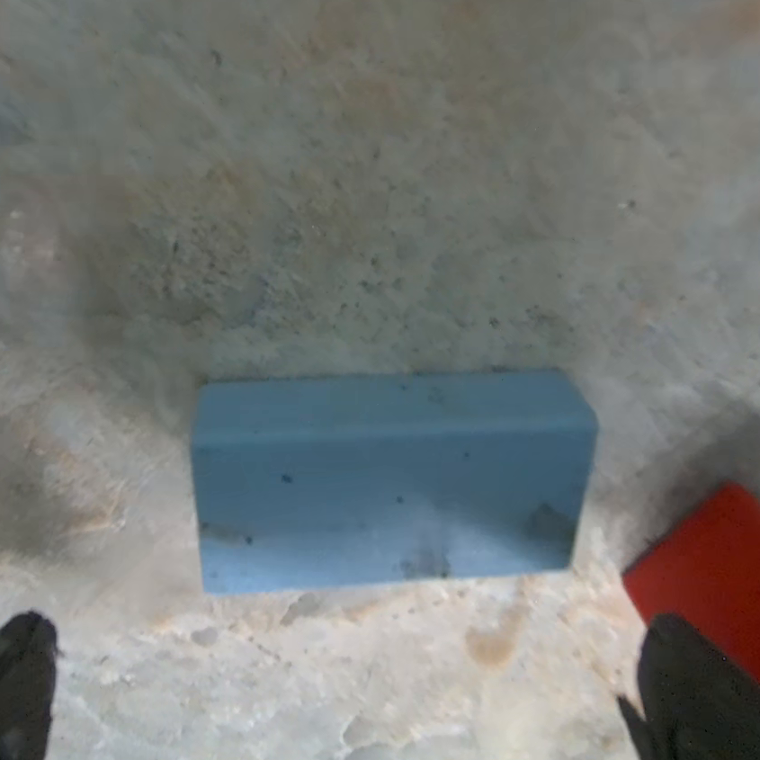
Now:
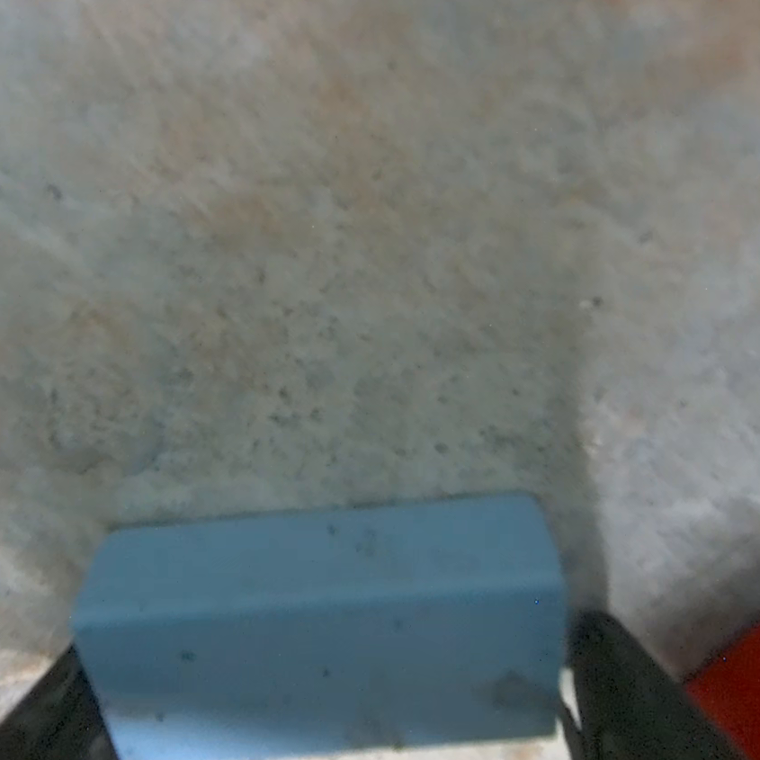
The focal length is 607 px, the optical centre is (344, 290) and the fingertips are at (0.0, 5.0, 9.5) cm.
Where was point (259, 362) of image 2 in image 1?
[360, 231]
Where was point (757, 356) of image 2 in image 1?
[740, 261]
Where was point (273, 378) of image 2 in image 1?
[369, 246]
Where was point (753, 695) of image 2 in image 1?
[711, 546]
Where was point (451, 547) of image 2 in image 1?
[502, 395]
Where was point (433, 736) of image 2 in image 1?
[472, 566]
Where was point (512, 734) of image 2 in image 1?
[535, 566]
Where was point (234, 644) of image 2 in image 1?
[324, 463]
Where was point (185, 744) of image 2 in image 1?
[264, 569]
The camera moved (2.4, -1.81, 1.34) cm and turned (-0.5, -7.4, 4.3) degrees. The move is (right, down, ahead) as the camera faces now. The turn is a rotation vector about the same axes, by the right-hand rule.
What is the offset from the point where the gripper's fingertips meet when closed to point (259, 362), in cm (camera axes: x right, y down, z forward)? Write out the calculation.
Same point in image 1: (360, 231)
Lens distortion: small
Without the rotation = (360, 231) rotated by (0.5, 7.4, -4.3) degrees = (434, 221)
Disparity in x = 434 - 259 = 175 px
Pixels from centre = 434 - 344 = 90 px
Depth = (focal length * move right - pixels from centre * move ahead) / disparity = (607 * 2.4 - 90 * 1.34) / 175 = (1456.8 - 120.6) / 175 = 1336.2 / 175 = 7.6 cm
Right of the camera = (x - centre x) * depth / focal length = (259 - 344) * 7.6 / 607 = -1.1 cm
Down from the camera = (y - centre y) * depth / focal length = (362 - 290) * 7.6 / 607 = 0.9 cm
Offset = (right, down, depth) - fingertips = (-1.1, 0.9, 7.6) - (0.0, 5.0, 9.5) = (-1.1, -4.1, -1.9) cm
Would closing now pinch that exact spot? no
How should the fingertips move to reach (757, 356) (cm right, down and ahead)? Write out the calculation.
Same point in image 1: (740, 261)
Lens distortion: small
Without the rotation = (740, 261) rotated by (0.5, 7.4, -4.3) degrees = (859, 217)
Disparity in y = 217 - 356 = -139 px
Pixels from centre = 217 - 290 = -73 px
Depth = (focal length * move down - pixels from centre * move ahead) / disparity = (607 * (-1.81) - (-73) * 1.34) / (-139) = (-1098.67 - (-97.82)) / (-139) = -1000.85 / (-139) = 7.2 cm
Right of the camera = (x - centre x) * depth / focal length = (757 - 344) * 7.2 / 607 = 4.9 cm
Down from the camera = (y - centre y) * depth / focal length = (356 - 290) * 7.2 / 607 = 0.8 cm
Offset = (right, down, depth) - fingertips = (4.9, 0.8, 7.2) - (0.0, 5.0, 9.5) = (4.9, -4.2, -2.3) cm
Would closing now pinch that exact spot? no
